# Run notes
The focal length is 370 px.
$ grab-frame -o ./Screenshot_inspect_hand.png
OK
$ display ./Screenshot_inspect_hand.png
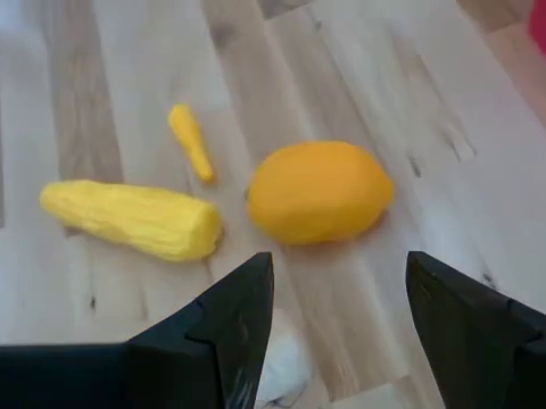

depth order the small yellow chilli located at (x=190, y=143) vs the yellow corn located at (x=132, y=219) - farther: the small yellow chilli
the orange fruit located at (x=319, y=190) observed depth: 17 centimetres
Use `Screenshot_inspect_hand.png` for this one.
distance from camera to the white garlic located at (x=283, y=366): 16 centimetres
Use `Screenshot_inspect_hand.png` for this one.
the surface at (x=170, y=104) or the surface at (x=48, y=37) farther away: the surface at (x=48, y=37)
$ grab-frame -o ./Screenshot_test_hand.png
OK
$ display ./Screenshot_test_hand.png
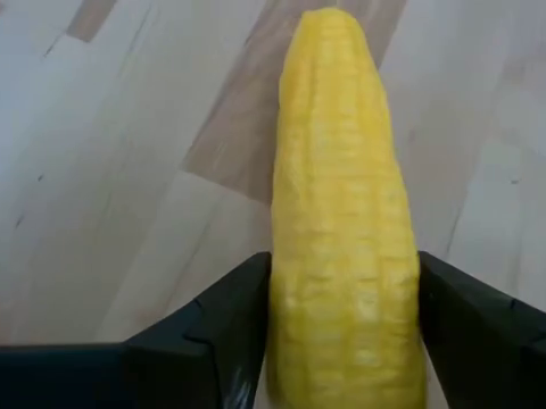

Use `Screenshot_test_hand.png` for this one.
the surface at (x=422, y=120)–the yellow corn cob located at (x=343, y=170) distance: 5 centimetres
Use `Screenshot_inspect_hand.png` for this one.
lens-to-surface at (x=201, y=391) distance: 5 centimetres
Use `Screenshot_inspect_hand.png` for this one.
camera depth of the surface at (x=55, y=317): 24 centimetres
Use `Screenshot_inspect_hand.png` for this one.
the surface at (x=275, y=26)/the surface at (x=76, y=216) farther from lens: the surface at (x=275, y=26)
